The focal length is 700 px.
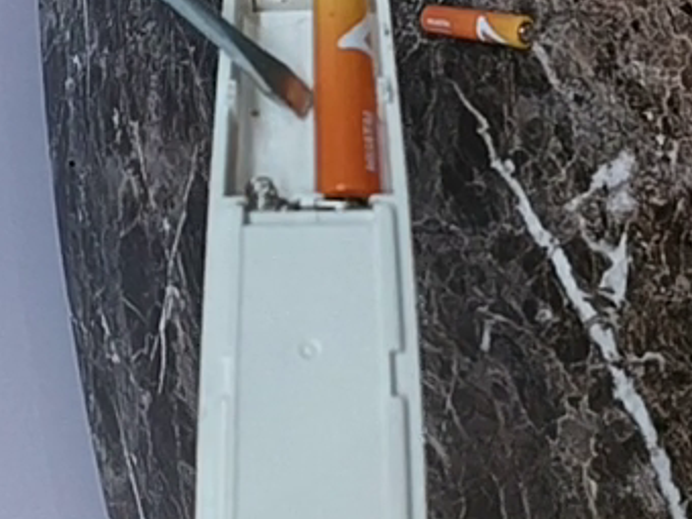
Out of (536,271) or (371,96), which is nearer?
(371,96)

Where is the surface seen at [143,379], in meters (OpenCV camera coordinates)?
(-0.138, 0.084, 0.463)

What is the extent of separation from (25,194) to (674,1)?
0.59m

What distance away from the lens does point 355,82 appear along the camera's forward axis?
0.351ft

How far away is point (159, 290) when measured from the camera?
429 millimetres

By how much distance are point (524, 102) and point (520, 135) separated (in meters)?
0.01

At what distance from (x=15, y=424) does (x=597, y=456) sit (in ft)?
1.70

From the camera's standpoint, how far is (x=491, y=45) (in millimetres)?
221

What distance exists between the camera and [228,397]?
8.8cm

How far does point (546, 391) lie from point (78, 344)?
1.517ft

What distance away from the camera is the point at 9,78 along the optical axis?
24.58 inches

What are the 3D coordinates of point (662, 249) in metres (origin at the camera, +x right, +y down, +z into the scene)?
(0.089, -0.001, 0.183)

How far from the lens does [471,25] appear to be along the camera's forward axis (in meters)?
0.21

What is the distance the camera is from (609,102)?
0.626ft

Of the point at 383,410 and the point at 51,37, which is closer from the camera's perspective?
the point at 383,410

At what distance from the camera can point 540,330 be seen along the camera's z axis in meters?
0.22

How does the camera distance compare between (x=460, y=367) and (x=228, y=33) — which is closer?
(x=228, y=33)

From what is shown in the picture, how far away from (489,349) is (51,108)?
50.7 cm

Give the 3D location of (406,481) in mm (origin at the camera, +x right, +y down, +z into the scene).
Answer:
(8, 28, 85)

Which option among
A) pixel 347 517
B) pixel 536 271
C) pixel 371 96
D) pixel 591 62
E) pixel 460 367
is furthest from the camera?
pixel 460 367

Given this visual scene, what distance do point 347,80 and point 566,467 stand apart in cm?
15.9

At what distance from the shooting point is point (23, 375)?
57.3cm

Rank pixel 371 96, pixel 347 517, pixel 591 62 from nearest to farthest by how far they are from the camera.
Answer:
pixel 347 517, pixel 371 96, pixel 591 62
